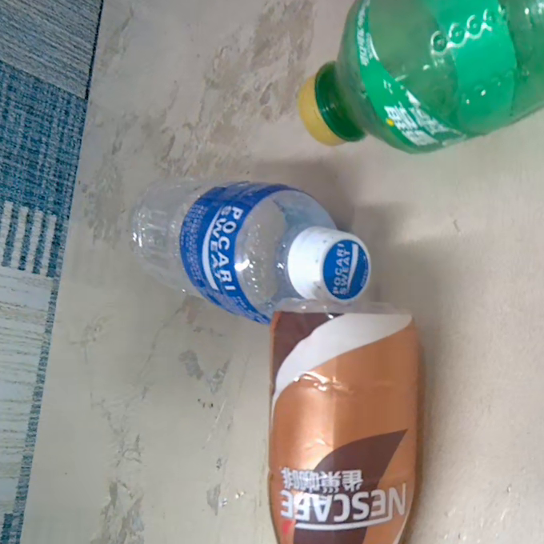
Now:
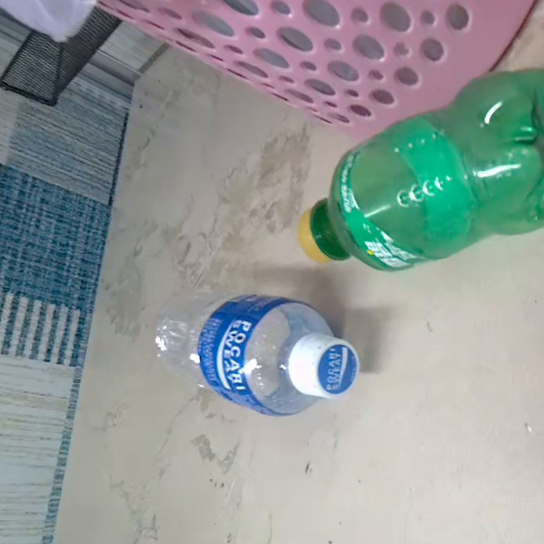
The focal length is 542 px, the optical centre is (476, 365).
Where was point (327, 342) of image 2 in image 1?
[333, 236]
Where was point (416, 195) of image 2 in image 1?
[455, 39]
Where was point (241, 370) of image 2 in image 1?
[230, 267]
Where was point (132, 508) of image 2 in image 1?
[114, 428]
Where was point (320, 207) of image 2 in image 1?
[327, 71]
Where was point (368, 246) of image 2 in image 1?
[388, 113]
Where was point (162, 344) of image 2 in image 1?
[140, 239]
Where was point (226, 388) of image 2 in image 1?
[214, 288]
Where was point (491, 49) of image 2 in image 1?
out of view
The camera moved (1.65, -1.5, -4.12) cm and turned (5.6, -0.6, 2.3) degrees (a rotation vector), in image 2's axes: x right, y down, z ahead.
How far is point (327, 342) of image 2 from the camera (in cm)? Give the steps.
Match in image 1: (333, 236)
Lens distortion: small, but non-square pixels can throw off triangulation
Depth ≈ 27.3 cm
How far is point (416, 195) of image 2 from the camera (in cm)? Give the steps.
Match in image 1: (455, 39)
Lens distortion: small, but non-square pixels can throw off triangulation
Depth ≈ 22.8 cm
